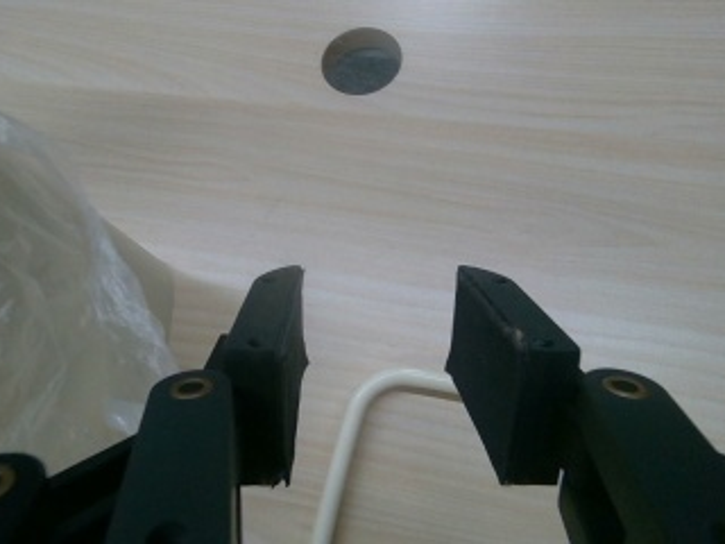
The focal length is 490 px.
Distance, pixel (12,409) to pixel (55,257)? Report lengths in inches. -> 2.0 inches
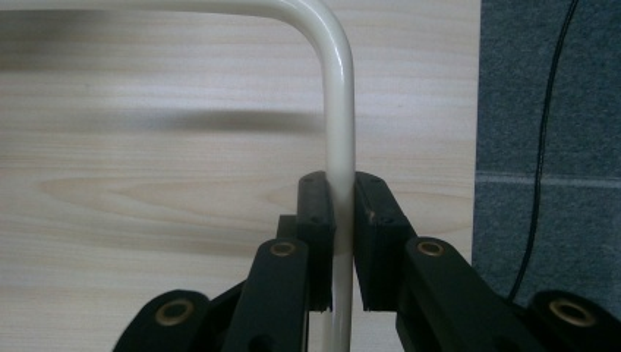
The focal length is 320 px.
Distance, pixel (119,250) to the cream bar at (339,132)? Report lengths in inches. -> 7.2 inches
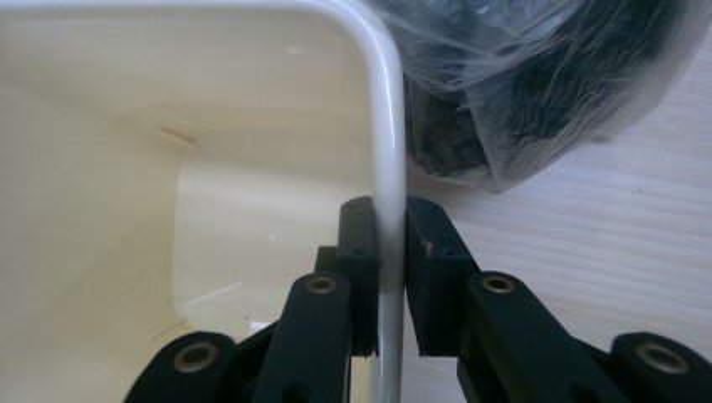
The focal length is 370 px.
Distance, the bin at (168,168) to pixel (711,138)? Report lengths in inches. -> 13.9 inches
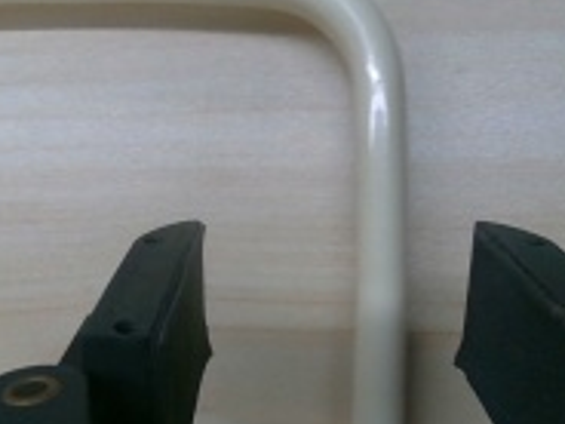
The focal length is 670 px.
Distance, pixel (173,373) to pixel (455,385)? Report lengths in inches. -> 2.8 inches
